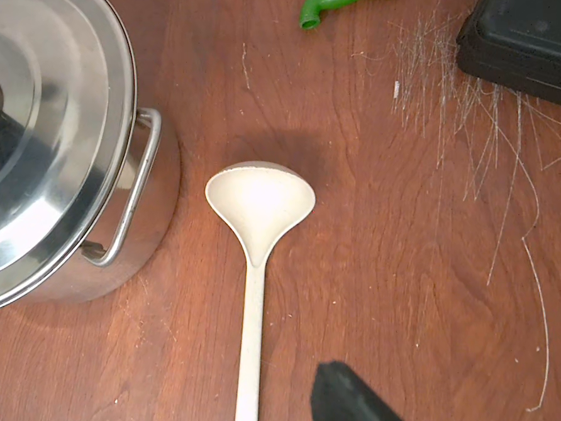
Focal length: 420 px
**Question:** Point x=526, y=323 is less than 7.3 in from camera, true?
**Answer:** no

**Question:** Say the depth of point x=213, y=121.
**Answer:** 17.4 in

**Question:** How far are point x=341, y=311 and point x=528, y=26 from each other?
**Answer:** 9.9 in

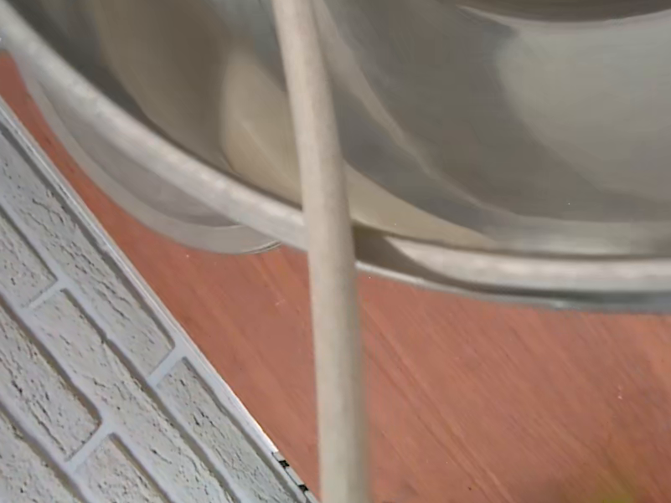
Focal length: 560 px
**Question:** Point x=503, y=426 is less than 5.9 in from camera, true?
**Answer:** no

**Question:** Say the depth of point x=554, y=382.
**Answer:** 12.5 in

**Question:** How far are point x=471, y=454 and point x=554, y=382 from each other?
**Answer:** 3.7 in

